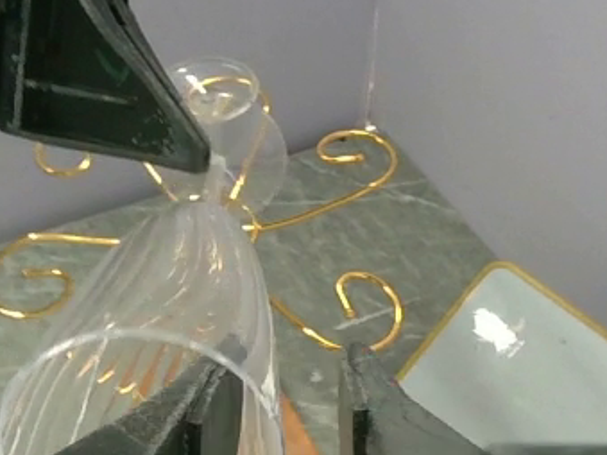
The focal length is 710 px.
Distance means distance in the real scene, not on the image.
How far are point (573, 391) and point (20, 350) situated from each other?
1.800ft

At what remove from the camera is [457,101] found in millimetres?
822

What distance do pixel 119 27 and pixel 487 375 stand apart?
0.451 metres

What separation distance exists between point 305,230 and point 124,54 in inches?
22.75

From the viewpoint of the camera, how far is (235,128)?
0.466 metres

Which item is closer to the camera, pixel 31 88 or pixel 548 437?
pixel 31 88

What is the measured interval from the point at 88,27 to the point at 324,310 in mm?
528

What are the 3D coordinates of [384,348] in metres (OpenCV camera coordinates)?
(0.086, 0.129, 0.745)

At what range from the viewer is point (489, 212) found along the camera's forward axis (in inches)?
32.66

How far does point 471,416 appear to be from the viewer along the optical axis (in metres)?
0.613

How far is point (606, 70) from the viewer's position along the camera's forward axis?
0.606 m

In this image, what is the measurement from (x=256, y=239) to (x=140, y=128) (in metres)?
0.551

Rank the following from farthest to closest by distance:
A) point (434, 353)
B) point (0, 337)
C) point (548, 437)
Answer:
point (0, 337), point (434, 353), point (548, 437)

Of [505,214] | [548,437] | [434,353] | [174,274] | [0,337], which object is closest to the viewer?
[174,274]

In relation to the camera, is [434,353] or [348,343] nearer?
[434,353]

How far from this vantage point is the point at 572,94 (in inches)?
25.61

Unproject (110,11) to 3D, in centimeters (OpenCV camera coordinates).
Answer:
(-8.2, -9.1, 30.6)

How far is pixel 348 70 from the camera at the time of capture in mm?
959

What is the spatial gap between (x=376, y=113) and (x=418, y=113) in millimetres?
114

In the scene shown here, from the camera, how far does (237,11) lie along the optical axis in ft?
2.699

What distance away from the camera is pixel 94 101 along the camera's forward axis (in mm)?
303

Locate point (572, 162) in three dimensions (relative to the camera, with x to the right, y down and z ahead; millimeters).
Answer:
(260, -63, 678)
